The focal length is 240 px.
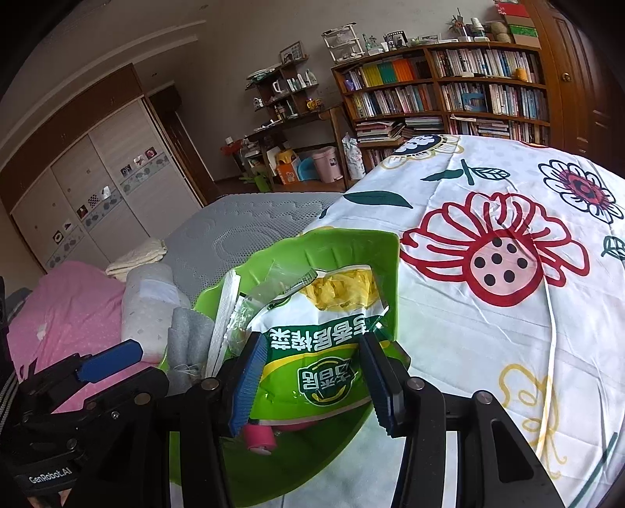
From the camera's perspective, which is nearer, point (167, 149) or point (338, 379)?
point (338, 379)

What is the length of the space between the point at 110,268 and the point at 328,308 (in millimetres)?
1785

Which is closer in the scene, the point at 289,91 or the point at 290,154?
the point at 289,91

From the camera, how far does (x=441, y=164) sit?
297 mm

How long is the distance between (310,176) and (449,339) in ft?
8.48

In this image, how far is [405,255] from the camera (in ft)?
0.68

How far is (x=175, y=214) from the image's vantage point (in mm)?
2702

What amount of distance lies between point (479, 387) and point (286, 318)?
12.8cm

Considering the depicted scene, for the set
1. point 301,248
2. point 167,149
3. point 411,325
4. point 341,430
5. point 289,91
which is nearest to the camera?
point 341,430

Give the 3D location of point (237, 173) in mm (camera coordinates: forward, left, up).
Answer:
(3623, 1288, 1698)

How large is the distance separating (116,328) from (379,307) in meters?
0.85

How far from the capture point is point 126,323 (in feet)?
1.92

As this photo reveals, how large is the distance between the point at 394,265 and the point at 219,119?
397.6cm

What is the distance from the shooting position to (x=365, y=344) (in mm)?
106

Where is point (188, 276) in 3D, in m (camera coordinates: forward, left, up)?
(1.054, 0.610, -0.005)

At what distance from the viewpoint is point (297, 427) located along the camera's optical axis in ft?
0.38

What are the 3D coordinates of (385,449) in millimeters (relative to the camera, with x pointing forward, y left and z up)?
(110, -42, -102)

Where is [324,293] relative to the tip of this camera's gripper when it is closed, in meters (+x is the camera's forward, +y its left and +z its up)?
(0.023, -0.005, 0.025)

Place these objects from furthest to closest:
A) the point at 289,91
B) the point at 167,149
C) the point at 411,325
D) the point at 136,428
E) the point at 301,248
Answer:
the point at 167,149 > the point at 289,91 > the point at 301,248 > the point at 411,325 > the point at 136,428

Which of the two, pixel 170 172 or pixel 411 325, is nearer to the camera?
pixel 411 325

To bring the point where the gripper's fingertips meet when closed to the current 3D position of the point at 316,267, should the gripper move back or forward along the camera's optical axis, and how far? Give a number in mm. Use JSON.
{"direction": "forward", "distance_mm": 89}

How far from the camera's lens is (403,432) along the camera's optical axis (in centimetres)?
6.4

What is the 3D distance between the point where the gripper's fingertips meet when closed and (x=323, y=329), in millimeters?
9

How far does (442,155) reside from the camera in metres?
0.32

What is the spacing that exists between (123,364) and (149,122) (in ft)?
10.97

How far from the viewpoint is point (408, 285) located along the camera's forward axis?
0.611ft

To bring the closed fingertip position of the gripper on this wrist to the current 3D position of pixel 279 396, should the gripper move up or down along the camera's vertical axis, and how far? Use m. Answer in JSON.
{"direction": "down", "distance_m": 0.022}
